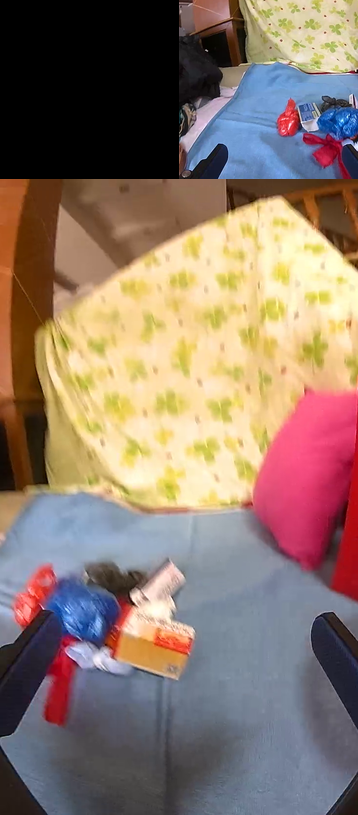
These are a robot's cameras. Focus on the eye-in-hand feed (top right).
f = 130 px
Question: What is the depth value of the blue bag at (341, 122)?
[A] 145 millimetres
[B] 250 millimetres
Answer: [B]

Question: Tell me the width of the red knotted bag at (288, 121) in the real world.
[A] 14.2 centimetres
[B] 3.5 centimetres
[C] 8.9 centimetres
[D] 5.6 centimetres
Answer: [D]

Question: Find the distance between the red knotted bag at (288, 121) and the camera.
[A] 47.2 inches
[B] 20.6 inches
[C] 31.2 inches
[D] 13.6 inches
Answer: [D]

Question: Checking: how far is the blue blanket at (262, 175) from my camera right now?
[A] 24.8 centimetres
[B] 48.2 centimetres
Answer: [A]

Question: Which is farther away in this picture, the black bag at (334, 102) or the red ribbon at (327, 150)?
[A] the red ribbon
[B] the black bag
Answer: [B]

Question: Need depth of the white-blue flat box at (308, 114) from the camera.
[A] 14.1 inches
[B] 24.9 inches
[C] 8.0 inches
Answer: [A]

